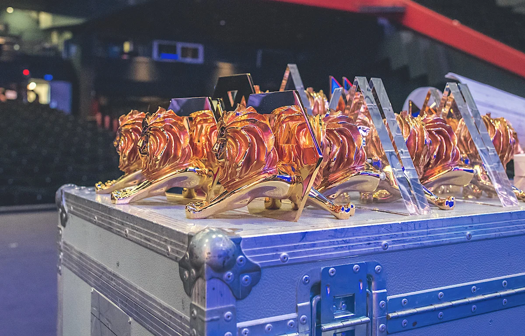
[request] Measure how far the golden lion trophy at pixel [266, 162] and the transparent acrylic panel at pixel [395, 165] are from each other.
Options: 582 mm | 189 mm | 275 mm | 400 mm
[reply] 189 mm
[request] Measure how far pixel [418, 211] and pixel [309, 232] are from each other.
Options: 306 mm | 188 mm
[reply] 188 mm
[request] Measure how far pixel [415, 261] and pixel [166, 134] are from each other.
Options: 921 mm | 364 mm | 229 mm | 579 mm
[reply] 364 mm
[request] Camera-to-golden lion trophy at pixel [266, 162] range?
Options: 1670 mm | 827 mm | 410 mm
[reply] 827 mm
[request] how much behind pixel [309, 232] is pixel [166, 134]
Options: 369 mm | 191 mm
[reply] 191 mm
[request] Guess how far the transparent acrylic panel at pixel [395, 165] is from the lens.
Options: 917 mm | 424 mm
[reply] 917 mm
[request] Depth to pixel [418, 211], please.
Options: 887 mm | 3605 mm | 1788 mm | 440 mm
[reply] 887 mm
